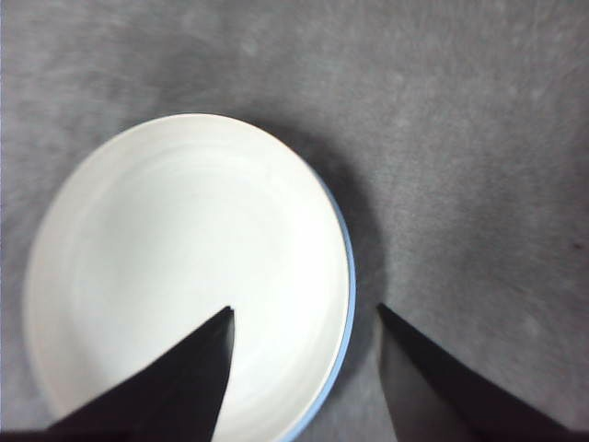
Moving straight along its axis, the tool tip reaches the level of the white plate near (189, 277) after 126 mm.
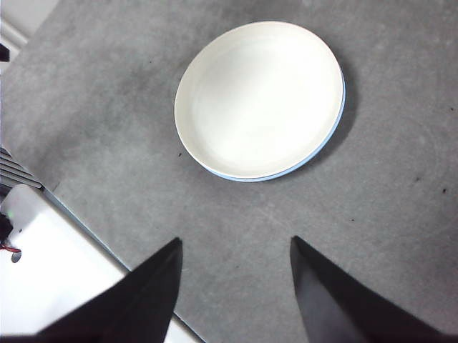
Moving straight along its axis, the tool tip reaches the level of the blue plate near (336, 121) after 233 mm.
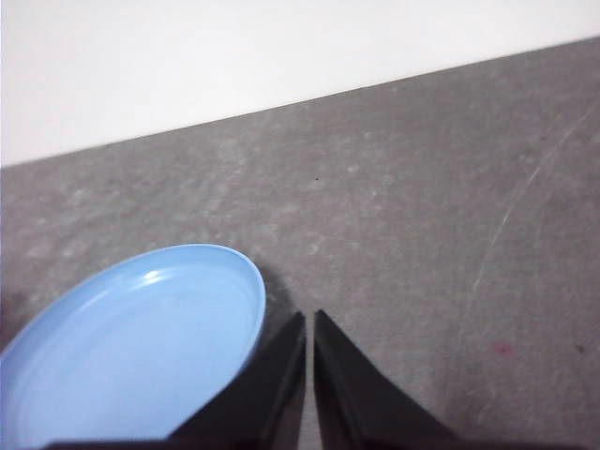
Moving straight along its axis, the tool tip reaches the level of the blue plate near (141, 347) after 153 mm.
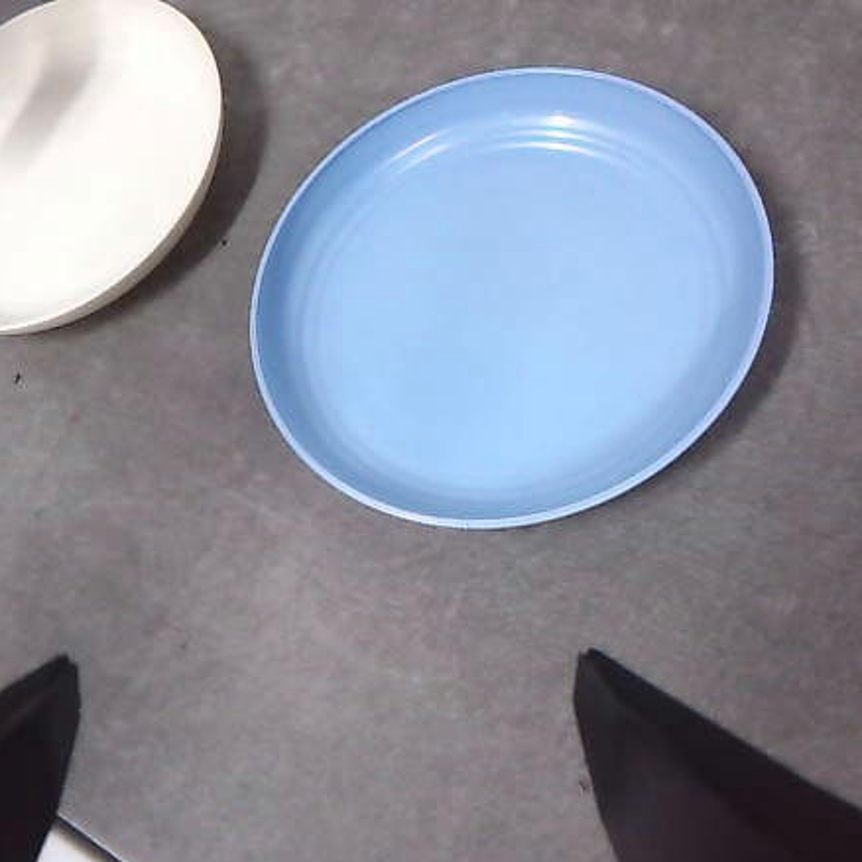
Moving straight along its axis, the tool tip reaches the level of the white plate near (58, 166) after 387 mm.
